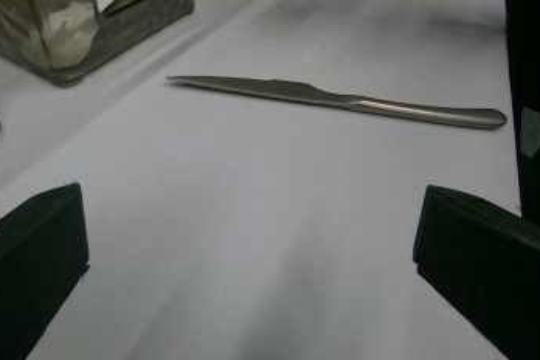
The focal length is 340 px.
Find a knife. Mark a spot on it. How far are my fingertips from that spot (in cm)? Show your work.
Where the fingertips would meet: at (248, 196), depth: about 11.4 cm
Knife: at (284, 90), depth: about 22.8 cm
Forward = object depth - fingertip depth = 22.8 - 11.4 = 11.4 cm
Right of the fingertips: about 3.4 cm
Down from the fingertips: about -6.4 cm
Distance = sqrt(forward^2 + right^2 + down^2) = sqrt(11.4^2 + 3.4^2 + (-6.4)^2) = 13.5 cm
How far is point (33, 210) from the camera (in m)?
0.070
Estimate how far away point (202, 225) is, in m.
0.159
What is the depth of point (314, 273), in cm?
15.0
